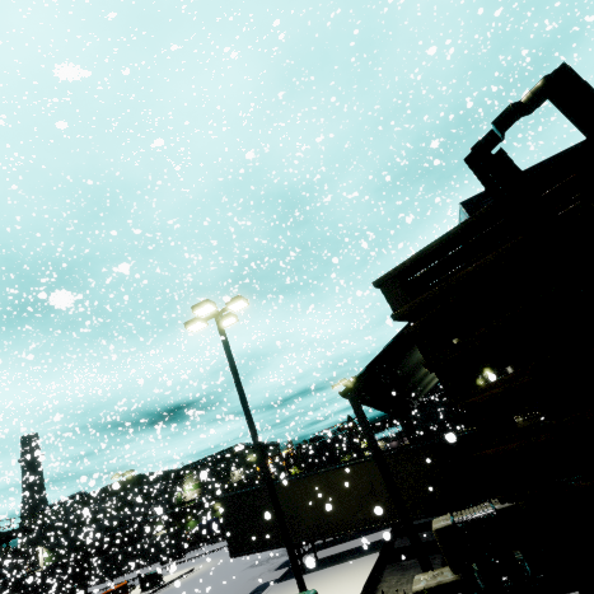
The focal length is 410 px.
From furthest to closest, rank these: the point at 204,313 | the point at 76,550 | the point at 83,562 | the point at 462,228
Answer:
1. the point at 76,550
2. the point at 83,562
3. the point at 204,313
4. the point at 462,228

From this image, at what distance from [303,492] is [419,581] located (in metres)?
10.3

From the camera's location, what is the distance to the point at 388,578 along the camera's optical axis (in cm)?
1614

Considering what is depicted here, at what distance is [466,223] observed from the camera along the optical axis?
6.11ft

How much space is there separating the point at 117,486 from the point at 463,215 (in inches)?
591

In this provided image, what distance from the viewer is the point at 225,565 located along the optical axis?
33659mm

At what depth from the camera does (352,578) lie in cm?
1549

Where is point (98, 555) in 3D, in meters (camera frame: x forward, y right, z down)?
(71.33, -36.18, 46.85)

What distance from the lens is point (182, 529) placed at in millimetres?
56747

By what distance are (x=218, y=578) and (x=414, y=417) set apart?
56.4 m

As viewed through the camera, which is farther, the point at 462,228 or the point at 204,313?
the point at 204,313

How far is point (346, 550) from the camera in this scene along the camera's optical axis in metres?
21.0

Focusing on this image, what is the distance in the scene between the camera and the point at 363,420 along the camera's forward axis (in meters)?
12.1

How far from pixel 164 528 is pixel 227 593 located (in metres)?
58.5

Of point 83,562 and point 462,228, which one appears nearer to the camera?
point 462,228

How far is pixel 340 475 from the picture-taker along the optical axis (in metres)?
19.5

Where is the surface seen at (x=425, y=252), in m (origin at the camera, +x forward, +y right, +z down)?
(1.96, 0.58, -0.21)

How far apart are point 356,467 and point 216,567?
22.9m

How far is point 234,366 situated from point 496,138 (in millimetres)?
12931

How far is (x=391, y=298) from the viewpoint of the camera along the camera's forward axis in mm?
2052

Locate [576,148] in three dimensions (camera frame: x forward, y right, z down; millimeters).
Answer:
(1653, 1044, -564)

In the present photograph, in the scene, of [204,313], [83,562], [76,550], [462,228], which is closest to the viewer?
[462,228]
